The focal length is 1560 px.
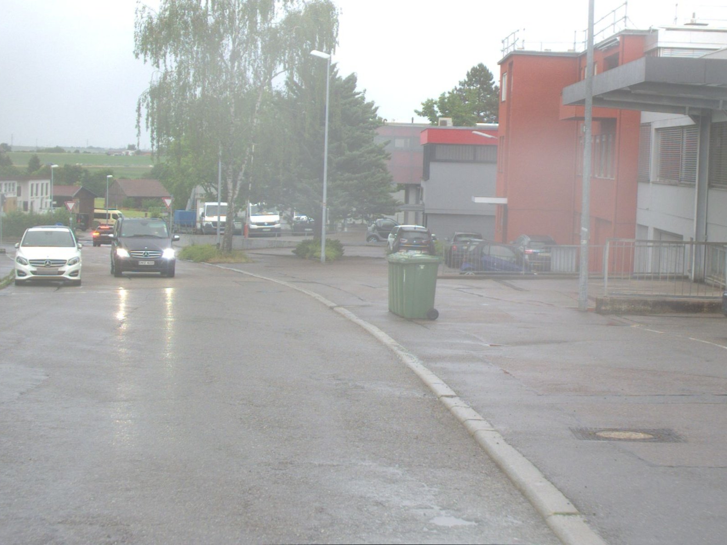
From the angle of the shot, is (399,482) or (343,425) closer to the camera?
(399,482)

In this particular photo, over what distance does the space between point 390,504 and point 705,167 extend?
133 ft

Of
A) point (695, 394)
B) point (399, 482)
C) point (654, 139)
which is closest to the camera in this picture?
point (399, 482)

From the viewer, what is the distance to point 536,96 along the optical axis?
69986 millimetres

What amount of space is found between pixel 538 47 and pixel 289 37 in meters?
12.4

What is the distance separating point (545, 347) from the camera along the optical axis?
19.8 m

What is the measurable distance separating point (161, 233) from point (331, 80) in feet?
55.3

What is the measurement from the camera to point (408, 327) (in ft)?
77.5

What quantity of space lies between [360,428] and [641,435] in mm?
2180

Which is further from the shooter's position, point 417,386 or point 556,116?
point 556,116

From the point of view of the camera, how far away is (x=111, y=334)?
2250cm

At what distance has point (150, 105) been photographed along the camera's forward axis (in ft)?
218

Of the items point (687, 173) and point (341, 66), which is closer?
point (687, 173)

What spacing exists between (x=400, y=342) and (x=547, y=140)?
50.2 metres

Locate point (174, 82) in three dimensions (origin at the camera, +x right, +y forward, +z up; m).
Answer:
(-7.85, 64.75, 7.84)

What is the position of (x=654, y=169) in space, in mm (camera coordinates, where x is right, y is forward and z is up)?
(10720, 57124, 3785)

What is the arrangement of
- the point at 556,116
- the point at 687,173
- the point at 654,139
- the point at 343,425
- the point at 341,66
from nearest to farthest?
the point at 343,425 → the point at 687,173 → the point at 654,139 → the point at 341,66 → the point at 556,116

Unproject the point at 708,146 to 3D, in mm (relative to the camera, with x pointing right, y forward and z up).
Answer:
(10632, 47813, 3849)

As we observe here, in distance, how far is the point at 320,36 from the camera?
207 ft

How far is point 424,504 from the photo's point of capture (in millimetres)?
8934

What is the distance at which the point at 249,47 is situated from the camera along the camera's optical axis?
66.5 m

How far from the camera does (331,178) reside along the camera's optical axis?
66332mm

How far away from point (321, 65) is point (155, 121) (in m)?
7.91
